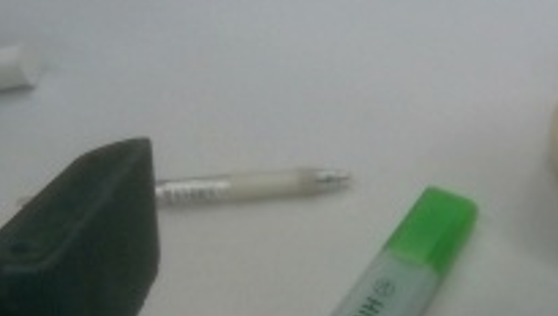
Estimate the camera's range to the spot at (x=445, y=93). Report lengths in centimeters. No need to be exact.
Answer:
31 centimeters
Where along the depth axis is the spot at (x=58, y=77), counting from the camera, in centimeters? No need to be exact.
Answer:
37 centimeters
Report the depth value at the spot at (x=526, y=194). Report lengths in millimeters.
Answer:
249 millimeters
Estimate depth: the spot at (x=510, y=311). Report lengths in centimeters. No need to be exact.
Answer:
21 centimeters
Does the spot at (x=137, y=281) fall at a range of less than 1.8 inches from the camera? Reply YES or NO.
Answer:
NO
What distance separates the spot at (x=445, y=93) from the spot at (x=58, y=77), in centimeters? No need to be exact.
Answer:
23 centimeters
